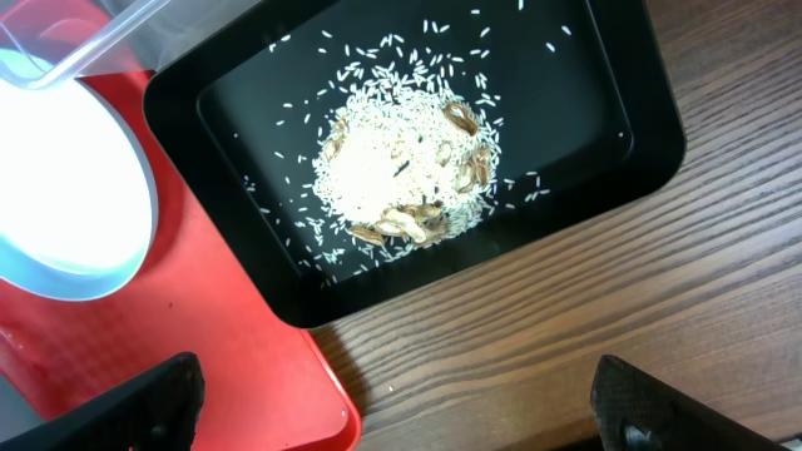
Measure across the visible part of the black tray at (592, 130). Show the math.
Actual span ≈ 27.0 cm
Edges: (199, 200), (649, 23)
Span in pixels = √((649 − 199)² + (200 − 23)²) = 484 px
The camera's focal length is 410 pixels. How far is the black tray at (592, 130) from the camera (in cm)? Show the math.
Depth = focal length × actual span / span in pixels = 410 × 27.0 / 484 = 22.9 cm
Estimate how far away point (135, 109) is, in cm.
28.2
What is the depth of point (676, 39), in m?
0.231
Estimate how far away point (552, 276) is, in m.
0.291
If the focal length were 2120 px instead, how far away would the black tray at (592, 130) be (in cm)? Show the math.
Depth = focal length × actual span / span in pixels = 2120 × 27.0 / 484 = 118.3 cm
